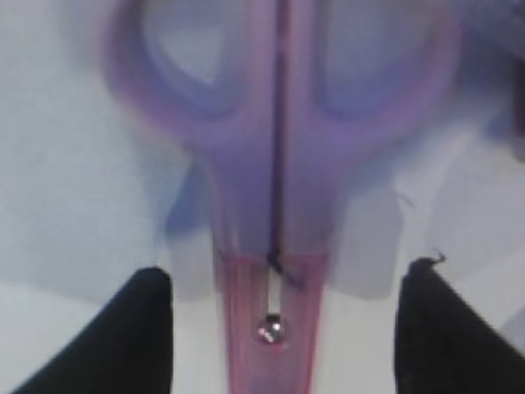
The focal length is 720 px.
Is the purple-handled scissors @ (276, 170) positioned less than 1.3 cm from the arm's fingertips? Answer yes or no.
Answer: no
